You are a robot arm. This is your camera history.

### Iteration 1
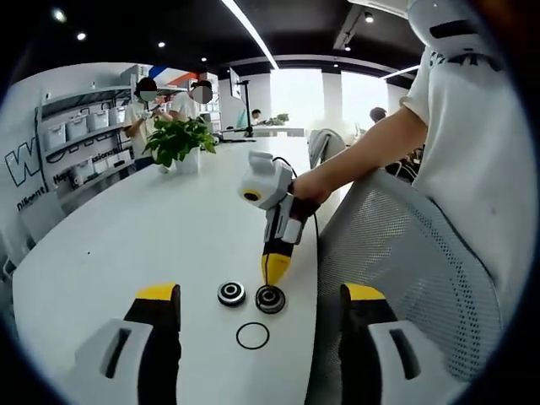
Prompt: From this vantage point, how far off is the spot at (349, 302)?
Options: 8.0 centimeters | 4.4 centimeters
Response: 8.0 centimeters

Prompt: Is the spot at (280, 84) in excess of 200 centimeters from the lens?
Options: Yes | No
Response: Yes

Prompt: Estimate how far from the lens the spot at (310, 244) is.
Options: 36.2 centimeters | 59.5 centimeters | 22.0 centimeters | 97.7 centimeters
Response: 36.2 centimeters


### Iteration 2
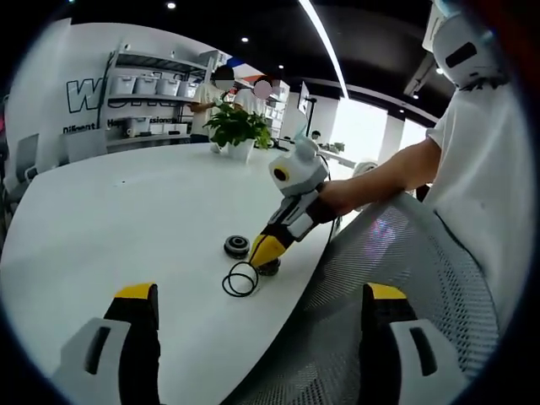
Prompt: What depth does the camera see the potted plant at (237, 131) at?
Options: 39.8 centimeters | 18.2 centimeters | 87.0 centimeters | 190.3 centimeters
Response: 87.0 centimeters

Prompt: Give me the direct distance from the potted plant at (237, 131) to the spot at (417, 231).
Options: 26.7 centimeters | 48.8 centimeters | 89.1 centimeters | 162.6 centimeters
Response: 89.1 centimeters


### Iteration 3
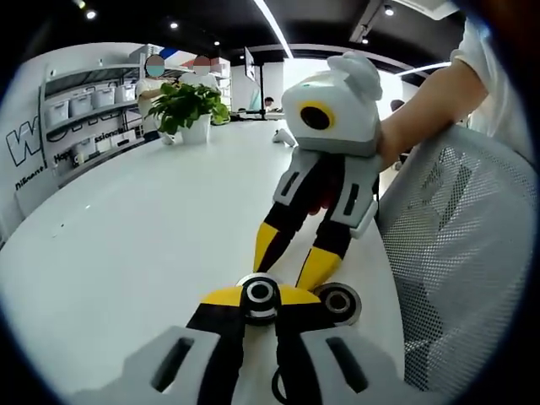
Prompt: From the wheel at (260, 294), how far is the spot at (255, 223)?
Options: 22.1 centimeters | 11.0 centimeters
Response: 11.0 centimeters

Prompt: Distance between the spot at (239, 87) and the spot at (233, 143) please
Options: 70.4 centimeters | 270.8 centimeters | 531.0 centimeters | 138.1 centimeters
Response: 531.0 centimeters

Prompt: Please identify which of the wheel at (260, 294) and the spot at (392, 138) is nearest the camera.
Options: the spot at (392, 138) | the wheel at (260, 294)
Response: the wheel at (260, 294)

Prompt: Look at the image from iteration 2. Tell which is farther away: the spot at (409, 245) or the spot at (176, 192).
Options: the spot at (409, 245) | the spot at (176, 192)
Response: the spot at (176, 192)


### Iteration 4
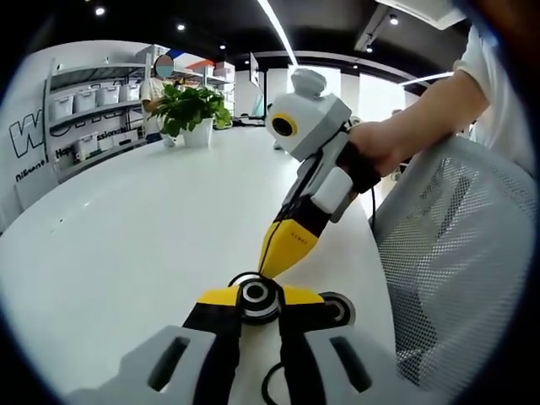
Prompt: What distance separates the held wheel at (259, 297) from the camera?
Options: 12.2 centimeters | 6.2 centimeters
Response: 12.2 centimeters

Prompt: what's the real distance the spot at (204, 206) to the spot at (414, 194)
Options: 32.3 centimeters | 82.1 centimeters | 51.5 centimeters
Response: 32.3 centimeters

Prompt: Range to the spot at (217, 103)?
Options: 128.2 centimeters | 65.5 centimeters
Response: 65.5 centimeters

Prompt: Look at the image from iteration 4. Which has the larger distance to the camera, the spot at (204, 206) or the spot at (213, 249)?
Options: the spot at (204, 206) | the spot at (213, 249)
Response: the spot at (204, 206)

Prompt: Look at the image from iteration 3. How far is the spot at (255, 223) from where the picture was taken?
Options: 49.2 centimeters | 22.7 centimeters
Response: 22.7 centimeters

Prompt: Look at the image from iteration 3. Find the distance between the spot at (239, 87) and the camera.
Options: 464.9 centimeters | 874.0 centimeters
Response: 464.9 centimeters

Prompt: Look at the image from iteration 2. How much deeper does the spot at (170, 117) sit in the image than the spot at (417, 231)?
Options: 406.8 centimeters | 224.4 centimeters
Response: 224.4 centimeters

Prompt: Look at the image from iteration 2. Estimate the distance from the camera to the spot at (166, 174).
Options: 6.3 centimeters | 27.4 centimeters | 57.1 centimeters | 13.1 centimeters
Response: 57.1 centimeters

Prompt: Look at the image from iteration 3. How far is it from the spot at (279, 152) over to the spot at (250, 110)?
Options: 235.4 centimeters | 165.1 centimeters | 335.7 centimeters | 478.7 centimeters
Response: 165.1 centimeters

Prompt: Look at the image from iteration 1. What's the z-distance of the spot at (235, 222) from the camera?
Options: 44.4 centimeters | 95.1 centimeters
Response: 44.4 centimeters

